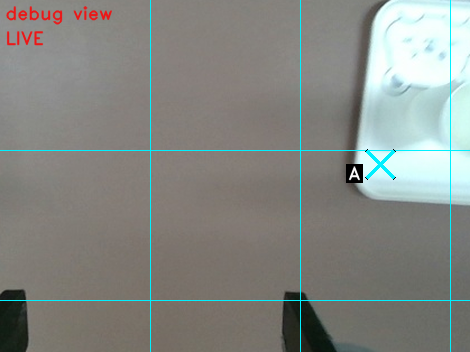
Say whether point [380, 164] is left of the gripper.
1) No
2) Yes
1
